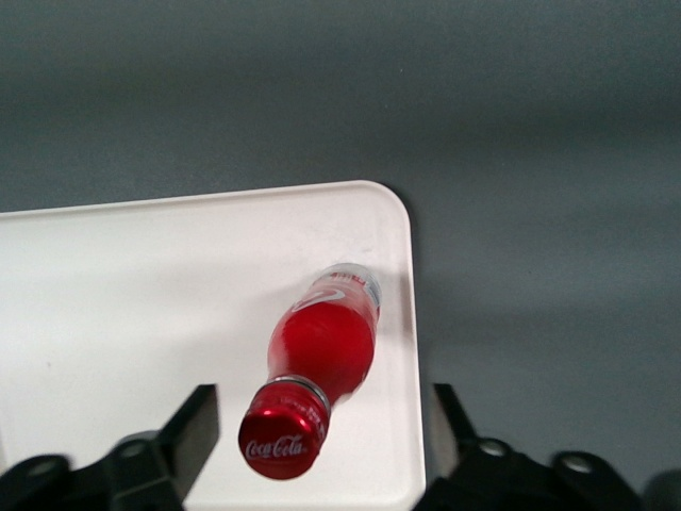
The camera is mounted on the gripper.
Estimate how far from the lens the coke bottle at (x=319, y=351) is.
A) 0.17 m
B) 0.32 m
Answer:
A)
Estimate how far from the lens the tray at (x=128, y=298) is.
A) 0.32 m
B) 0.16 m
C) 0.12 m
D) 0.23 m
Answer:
A)
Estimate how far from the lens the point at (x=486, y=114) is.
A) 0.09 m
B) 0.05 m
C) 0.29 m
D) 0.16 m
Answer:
C)
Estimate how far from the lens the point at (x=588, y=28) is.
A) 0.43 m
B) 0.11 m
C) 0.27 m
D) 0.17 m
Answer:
C)
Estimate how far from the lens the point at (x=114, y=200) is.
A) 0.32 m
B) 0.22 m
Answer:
A)
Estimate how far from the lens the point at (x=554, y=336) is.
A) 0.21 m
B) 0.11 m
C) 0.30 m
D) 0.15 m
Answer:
C)
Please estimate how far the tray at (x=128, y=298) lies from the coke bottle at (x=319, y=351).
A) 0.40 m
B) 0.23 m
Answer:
B)
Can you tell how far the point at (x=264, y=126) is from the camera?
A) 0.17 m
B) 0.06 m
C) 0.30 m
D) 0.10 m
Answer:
C)
